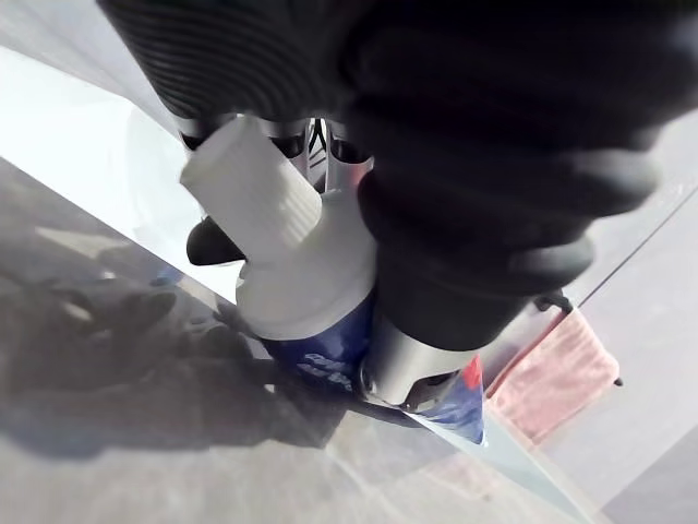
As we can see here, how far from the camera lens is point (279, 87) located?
5.8cm

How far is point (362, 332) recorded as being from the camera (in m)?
0.088

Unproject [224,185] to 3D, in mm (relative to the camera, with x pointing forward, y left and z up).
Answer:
(72, 29, 19)

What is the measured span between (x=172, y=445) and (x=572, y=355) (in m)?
0.884

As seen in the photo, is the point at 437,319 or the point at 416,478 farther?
the point at 416,478

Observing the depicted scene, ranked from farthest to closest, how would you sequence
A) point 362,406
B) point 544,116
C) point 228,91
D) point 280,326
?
1. point 362,406
2. point 280,326
3. point 228,91
4. point 544,116

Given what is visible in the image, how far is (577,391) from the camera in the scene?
87.4cm

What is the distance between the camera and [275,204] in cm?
7.6

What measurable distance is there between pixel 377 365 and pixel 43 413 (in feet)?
0.225

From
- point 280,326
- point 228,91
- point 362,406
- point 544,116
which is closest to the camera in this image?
point 544,116

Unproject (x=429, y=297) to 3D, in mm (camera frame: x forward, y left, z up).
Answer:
(68, -15, -6)

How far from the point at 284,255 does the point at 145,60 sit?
4.6 cm

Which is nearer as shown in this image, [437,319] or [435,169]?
[435,169]

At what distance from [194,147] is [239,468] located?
7.9 centimetres

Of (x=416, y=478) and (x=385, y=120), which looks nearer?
(x=385, y=120)

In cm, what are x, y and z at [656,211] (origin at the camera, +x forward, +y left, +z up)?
(74.3, -67.4, 13.3)

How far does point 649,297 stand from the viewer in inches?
33.11

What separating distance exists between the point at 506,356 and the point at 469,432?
2.204ft

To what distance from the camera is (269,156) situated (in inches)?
2.88

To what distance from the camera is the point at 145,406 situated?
70mm

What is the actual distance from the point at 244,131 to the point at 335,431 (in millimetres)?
96

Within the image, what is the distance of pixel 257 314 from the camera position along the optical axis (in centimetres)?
8.3

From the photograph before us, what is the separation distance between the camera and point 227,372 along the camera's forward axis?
0.340 ft
